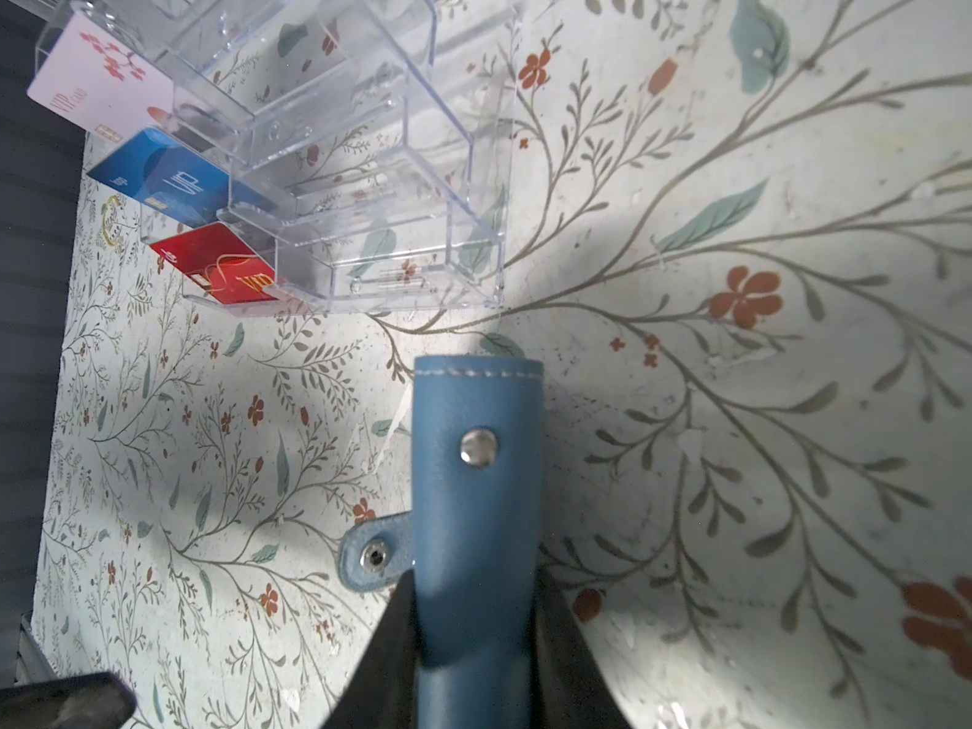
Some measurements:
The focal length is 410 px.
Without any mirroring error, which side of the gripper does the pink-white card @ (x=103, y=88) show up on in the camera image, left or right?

left

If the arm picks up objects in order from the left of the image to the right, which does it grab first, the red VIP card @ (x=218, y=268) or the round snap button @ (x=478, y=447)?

the red VIP card

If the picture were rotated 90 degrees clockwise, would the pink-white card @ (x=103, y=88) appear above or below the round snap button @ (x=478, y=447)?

above

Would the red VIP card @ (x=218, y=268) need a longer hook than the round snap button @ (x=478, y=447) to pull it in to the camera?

yes

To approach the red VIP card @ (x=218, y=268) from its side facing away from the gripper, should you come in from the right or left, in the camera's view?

left

